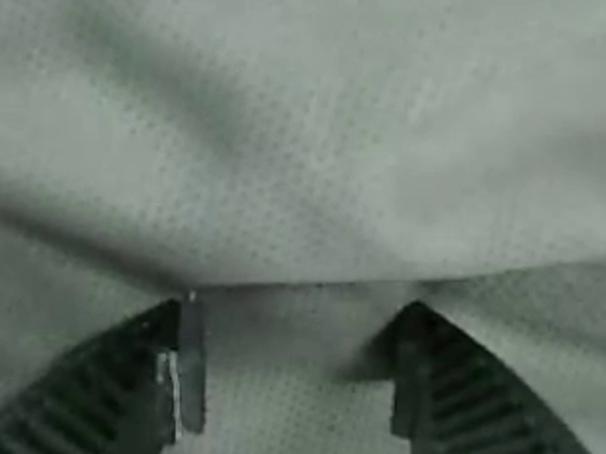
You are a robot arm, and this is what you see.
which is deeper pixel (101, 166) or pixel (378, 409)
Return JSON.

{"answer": "pixel (378, 409)"}

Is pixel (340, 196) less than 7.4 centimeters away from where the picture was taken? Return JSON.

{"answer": false}

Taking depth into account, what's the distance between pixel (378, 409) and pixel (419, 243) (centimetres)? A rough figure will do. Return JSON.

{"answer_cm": 3}

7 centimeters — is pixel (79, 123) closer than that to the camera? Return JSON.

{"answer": false}

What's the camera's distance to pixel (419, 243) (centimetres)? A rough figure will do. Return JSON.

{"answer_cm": 12}

